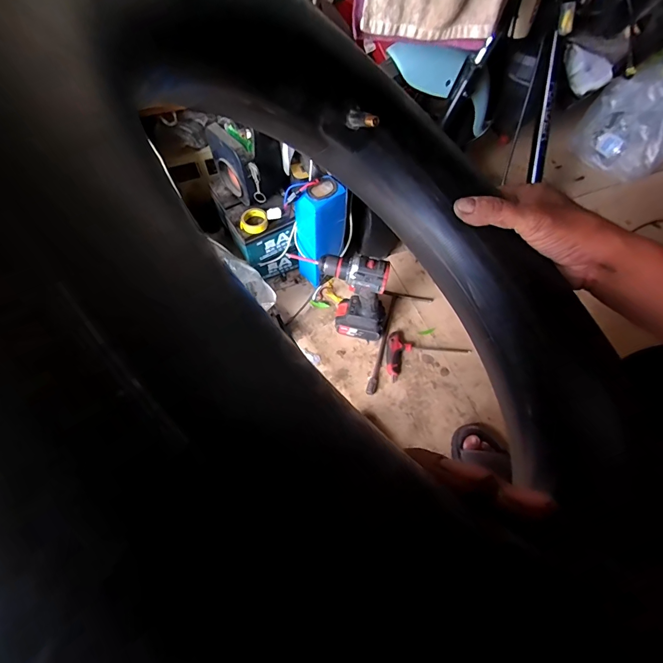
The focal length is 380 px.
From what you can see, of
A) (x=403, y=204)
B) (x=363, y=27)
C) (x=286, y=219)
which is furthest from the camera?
(x=286, y=219)

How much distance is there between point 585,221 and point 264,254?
26.76 inches

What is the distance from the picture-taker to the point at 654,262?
304mm

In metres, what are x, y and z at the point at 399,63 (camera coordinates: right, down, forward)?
(0.147, -0.581, 0.821)

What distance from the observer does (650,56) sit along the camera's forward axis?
3.853 feet

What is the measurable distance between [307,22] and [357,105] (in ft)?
0.22

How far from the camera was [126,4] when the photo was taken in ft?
0.62

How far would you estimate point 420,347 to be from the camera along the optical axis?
0.92 metres

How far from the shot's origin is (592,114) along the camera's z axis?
3.939ft

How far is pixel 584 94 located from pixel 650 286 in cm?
89.7

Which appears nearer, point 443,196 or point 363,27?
point 443,196

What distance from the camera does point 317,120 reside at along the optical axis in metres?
0.31

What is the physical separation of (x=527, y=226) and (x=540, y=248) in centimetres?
2.7

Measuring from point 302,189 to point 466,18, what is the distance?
42.0 cm

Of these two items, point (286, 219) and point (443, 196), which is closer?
point (443, 196)

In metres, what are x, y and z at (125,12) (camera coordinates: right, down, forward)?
(-0.104, -0.161, 0.191)

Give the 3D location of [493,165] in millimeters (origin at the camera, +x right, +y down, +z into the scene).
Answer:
(528, -541, 1231)

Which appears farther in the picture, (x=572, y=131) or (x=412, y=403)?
(x=572, y=131)

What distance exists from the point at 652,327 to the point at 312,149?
1.108 ft

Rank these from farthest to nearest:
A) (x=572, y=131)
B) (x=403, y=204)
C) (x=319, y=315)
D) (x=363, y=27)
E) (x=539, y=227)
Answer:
(x=572, y=131), (x=319, y=315), (x=363, y=27), (x=403, y=204), (x=539, y=227)

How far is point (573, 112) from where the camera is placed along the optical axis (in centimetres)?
121.9

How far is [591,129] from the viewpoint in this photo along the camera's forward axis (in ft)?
4.12

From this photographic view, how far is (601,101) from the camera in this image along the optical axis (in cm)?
115.0
